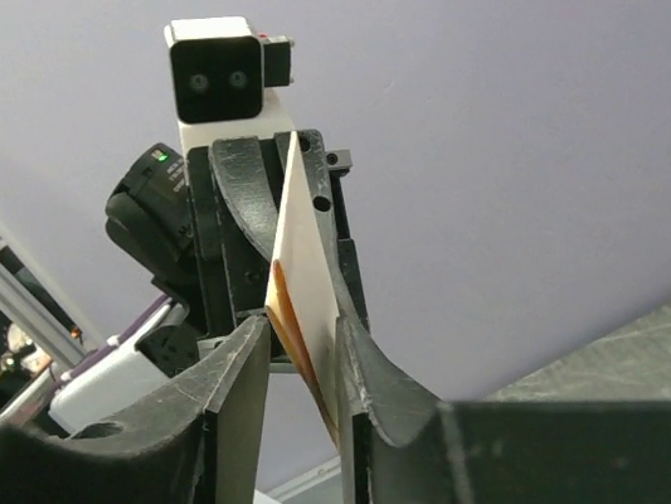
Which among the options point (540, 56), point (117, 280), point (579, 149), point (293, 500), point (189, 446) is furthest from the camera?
point (293, 500)

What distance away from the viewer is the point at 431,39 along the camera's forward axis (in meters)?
0.645

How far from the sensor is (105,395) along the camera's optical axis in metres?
0.438

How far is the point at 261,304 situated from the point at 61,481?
0.637 feet

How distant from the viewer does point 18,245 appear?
754 millimetres

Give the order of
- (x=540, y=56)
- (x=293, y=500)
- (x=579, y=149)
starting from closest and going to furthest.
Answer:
(x=540, y=56)
(x=579, y=149)
(x=293, y=500)

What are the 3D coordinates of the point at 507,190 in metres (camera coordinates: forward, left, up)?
(0.719, -0.224, 0.080)

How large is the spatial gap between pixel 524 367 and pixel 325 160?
684mm

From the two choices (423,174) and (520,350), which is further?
(520,350)

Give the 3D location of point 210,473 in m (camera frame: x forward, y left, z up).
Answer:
(0.079, 0.018, -0.032)

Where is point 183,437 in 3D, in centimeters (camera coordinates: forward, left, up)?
(6.7, 1.9, -2.3)

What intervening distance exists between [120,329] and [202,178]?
64.1 centimetres

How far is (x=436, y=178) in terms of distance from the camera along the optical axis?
710mm

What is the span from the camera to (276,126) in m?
0.270

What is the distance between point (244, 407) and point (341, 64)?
0.602 metres

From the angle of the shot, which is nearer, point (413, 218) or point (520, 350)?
point (413, 218)

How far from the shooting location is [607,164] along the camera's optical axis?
0.711 metres

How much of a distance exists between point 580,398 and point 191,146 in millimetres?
643

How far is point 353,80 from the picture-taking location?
0.661 metres

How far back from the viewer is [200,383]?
94mm

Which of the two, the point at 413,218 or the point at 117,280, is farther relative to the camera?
the point at 117,280

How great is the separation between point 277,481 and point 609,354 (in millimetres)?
558

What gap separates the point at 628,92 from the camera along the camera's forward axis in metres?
0.677
